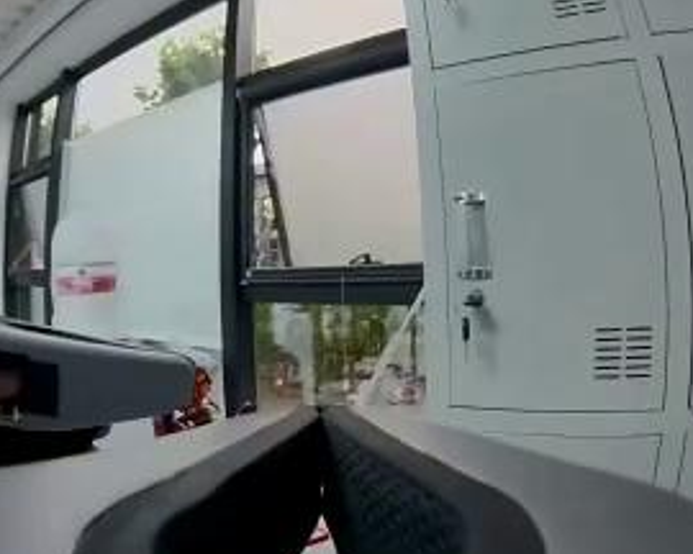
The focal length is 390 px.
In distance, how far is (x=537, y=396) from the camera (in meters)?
0.445

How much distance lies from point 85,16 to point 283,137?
1.556m

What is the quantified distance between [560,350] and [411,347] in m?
1.033

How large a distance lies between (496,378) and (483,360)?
1.07 inches

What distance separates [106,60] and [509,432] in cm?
281.7

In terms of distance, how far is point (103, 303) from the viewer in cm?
114.1

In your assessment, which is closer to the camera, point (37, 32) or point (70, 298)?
point (70, 298)

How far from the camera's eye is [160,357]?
0.491 ft

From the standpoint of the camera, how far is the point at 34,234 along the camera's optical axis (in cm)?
248.8

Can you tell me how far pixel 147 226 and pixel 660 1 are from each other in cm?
209.4

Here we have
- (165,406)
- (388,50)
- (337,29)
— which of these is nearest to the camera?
(165,406)

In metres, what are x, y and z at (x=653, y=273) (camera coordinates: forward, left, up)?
(0.381, -0.347, -0.006)

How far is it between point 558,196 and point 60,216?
284.7 cm

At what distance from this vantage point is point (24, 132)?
2.583 metres

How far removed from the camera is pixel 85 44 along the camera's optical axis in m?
1.924

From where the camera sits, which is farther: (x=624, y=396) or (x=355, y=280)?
(x=355, y=280)

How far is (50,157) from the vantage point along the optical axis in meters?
2.225

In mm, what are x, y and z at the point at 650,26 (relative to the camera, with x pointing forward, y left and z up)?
(351, -386, 293)

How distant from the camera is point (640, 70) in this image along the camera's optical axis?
365mm

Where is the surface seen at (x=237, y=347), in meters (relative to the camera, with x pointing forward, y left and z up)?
(1.509, 0.428, -0.286)

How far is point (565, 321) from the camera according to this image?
0.428m

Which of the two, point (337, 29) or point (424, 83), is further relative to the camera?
point (337, 29)

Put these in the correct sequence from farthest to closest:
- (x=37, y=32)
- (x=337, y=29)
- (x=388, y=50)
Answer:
(x=37, y=32), (x=337, y=29), (x=388, y=50)
